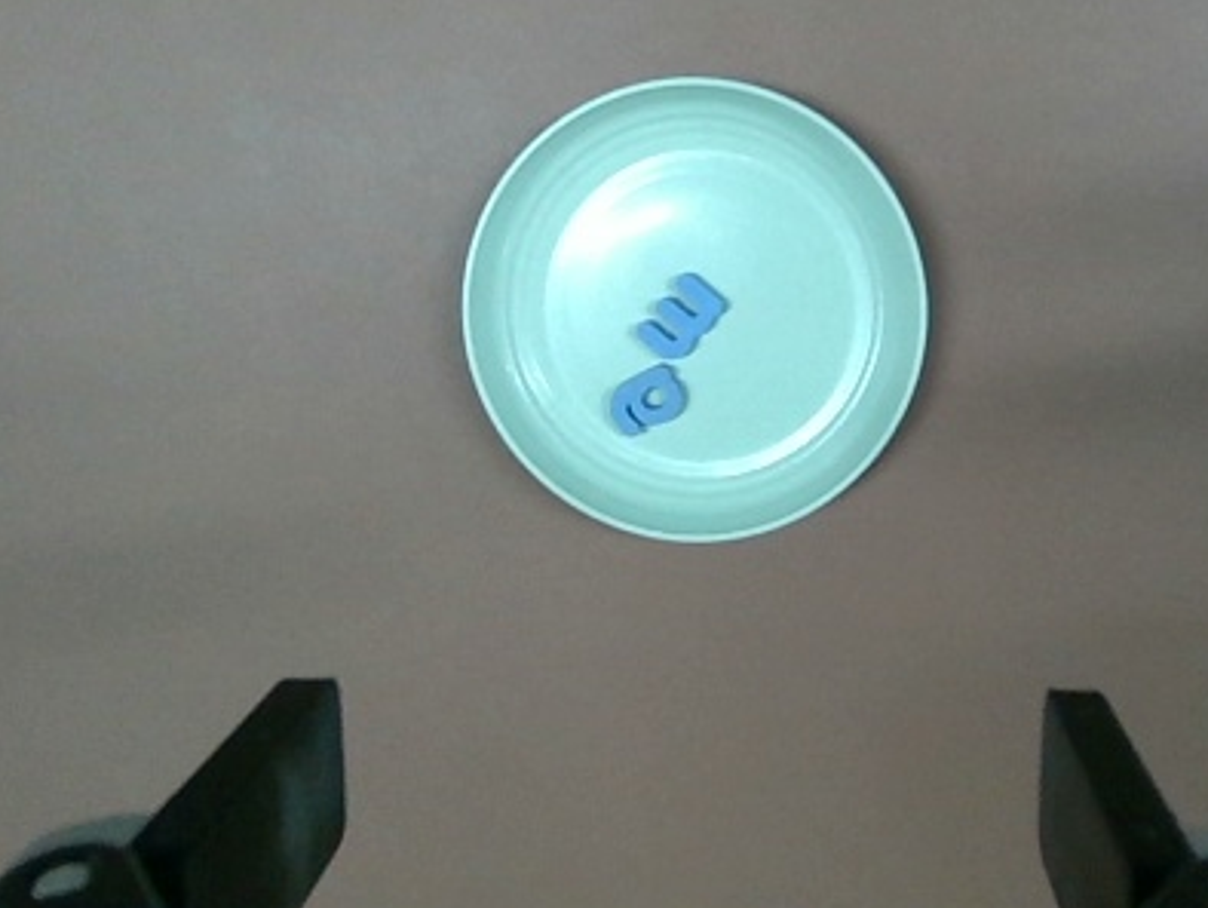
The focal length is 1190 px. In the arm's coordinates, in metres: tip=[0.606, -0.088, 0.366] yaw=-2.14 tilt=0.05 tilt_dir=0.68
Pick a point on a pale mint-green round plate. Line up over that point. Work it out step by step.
Pale mint-green round plate: at (694, 314)
Going straight down, the gripper lands at: (785, 378)
Offset right in the image ~ -0.039 m
Offset up in the image ~ 0.030 m
Image right, in the arm's axes = (cos(yaw), sin(yaw)) = (cos(-2.14), sin(-2.14)) = (-0.539, -0.842)
Image up, in the arm's axes = (-sin(yaw), cos(yaw)) = (0.842, -0.539)
Move = offset right * image right + offset up * image up = -0.039 * (-0.539, -0.842) + 0.030 * (0.842, -0.539) = (0.046, 0.017) m
Goal = tip + move = (0.606, -0.088) + (0.046, 0.017) = (0.652, -0.071) m
Length of the move = sqrt(0.046**2 + 0.017**2) = 0.049 m
Lined up already (within 0.02 m)? 0.049 >= 0.02, so no
